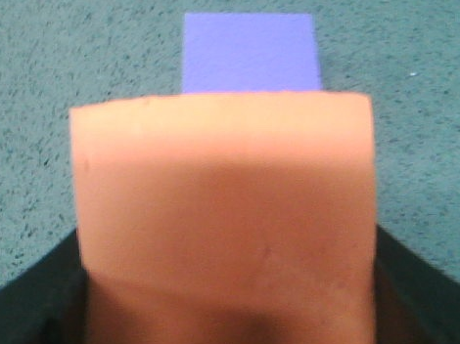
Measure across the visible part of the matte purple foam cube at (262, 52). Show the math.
Actual size ≈ 5.9 cm
Edge pixels: (183, 52), (316, 52)
Size in pixels = 316 - 183 = 133 px
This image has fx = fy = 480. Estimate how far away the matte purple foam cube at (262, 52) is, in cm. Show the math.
Distance from the camera = focal length · actual size / size in pixels = 480 · 5.9 / 133 = 21.3 cm
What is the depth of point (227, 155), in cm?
8.5
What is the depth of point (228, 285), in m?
0.09
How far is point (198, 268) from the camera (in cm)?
8.5
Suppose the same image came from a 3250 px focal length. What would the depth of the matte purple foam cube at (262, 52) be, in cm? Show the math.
Distance from the camera = focal length · actual size / size in pixels = 3250 · 5.9 / 133 = 144.2 cm
